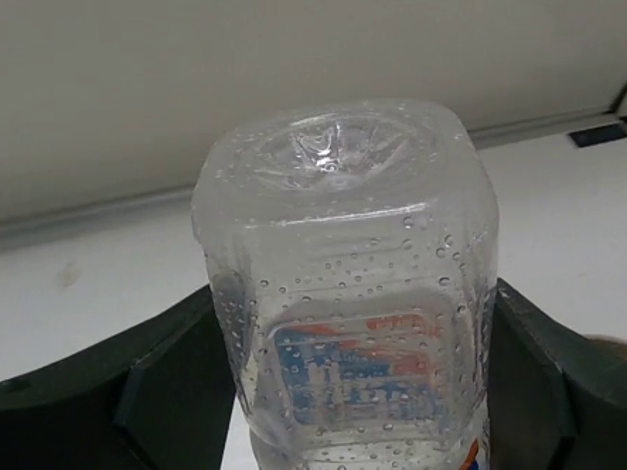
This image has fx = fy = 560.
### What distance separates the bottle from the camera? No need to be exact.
About 12 cm

